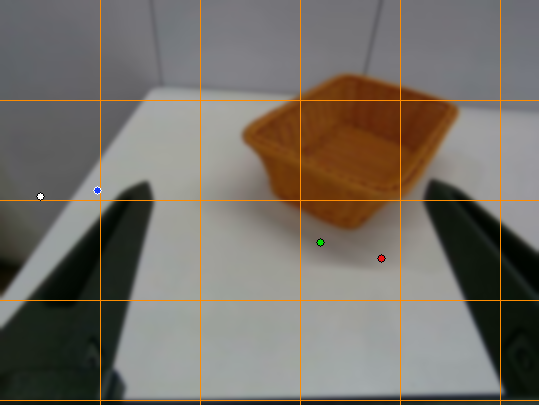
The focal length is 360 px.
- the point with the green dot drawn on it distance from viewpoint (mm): 410
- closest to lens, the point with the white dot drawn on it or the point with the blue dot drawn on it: point with the blue dot drawn on it
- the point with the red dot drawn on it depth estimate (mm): 399
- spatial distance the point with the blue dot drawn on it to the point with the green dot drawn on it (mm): 279
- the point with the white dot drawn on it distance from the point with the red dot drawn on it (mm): 883
